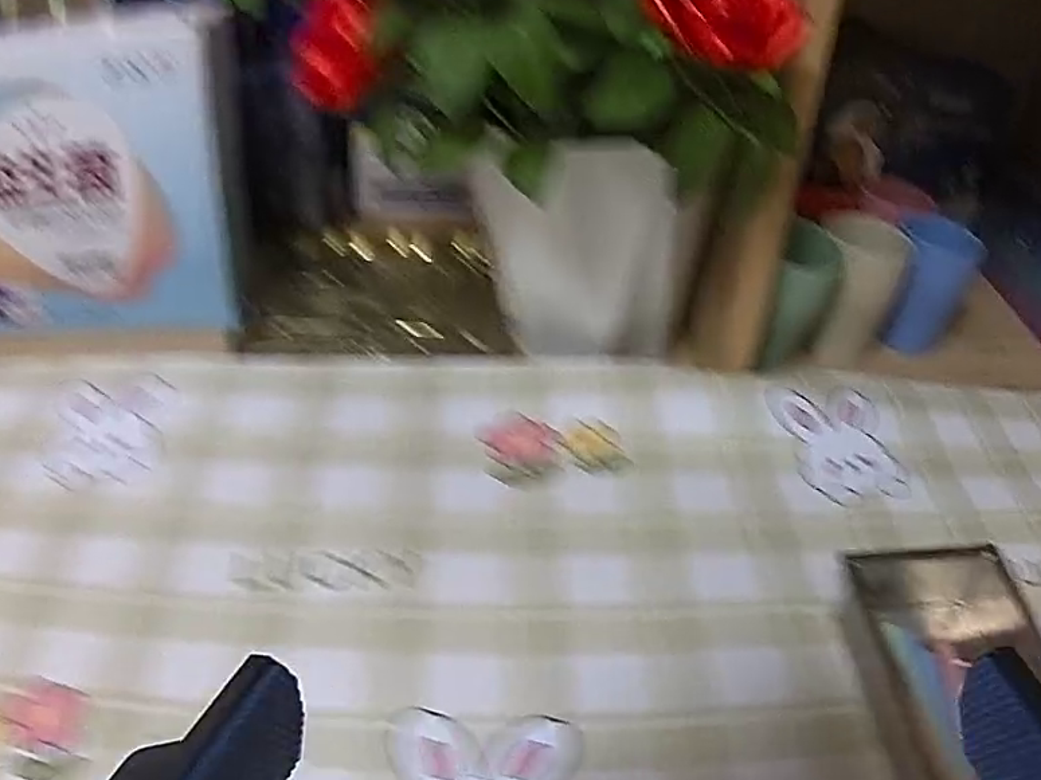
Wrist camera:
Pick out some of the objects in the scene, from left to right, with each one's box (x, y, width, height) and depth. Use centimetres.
1. white flower pot: [470, 141, 241, 216], 49.9 cm
2. green cup: [759, 217, 86, 152], 54.4 cm
3. beige cup: [810, 212, 102, 155], 57.0 cm
4. blue cup: [882, 213, 104, 141], 59.7 cm

